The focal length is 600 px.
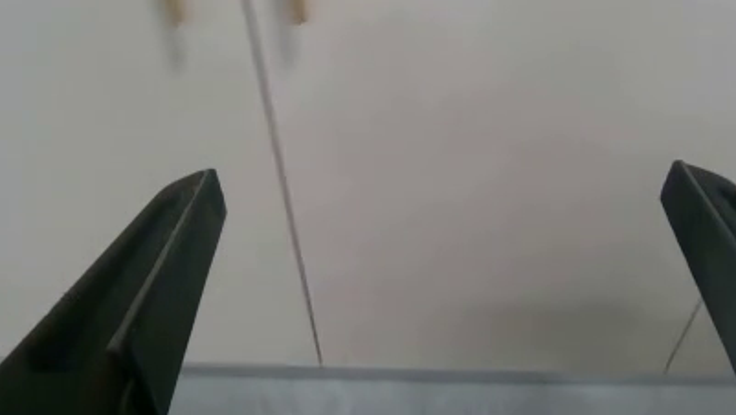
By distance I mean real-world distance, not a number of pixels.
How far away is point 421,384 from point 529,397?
5.97 inches

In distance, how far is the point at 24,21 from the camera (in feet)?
1.416

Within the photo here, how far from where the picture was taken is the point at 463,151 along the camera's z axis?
1.571 feet

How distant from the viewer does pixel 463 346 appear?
0.675m

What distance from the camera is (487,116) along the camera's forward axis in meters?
0.453

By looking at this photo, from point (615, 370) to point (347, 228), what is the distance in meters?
0.374

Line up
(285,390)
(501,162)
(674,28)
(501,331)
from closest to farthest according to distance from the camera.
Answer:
(674,28) < (501,162) < (501,331) < (285,390)

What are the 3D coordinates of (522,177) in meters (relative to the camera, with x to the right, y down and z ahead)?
(0.128, -0.025, 0.492)

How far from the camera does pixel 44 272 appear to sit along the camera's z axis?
639mm

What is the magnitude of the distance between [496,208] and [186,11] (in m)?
0.291

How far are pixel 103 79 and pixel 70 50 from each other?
2.9 cm

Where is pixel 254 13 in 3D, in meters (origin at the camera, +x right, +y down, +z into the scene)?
(-0.077, -0.131, 0.411)

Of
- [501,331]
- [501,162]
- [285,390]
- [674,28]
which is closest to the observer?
[674,28]

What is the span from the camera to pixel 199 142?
0.496 m

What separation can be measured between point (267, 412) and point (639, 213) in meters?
0.569

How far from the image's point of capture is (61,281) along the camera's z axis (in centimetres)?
64.8

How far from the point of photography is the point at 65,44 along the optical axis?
443 mm

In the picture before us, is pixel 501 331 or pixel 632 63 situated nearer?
pixel 632 63

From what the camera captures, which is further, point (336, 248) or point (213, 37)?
point (336, 248)

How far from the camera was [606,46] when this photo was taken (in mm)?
404

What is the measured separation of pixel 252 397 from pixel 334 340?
0.778 ft

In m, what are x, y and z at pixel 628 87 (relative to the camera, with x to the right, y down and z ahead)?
(0.189, -0.087, 0.424)

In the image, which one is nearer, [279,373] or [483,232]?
[483,232]
